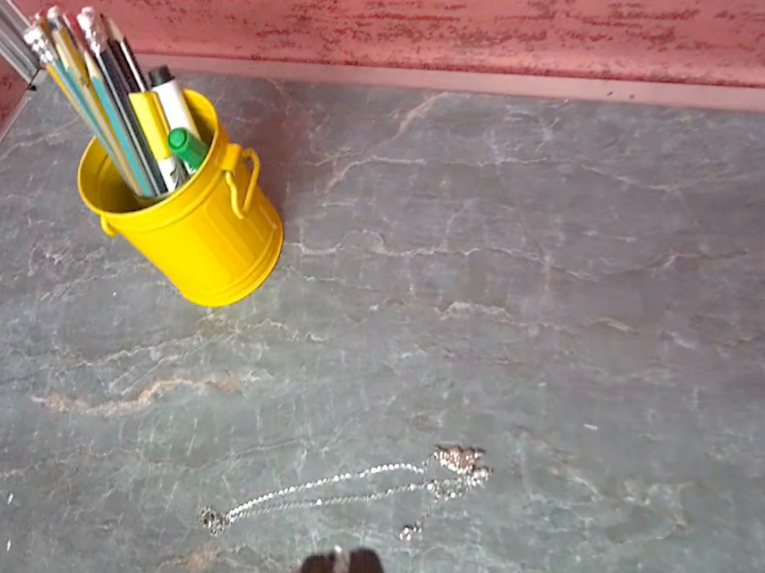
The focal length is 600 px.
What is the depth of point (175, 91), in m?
0.372
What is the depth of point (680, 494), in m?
0.299
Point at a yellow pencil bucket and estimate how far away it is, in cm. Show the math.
Location: (210, 234)
Opposite edges: (136, 248), (247, 149)
Size in the image = √((247 - 136)² + (248 - 149)²) = 149 px
Real size ≈ 9.0 cm
Distance from the camera = focal length · real size / size in the image = 600 · 9.0 / 149 = 36.2 cm
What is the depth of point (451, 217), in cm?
41.3
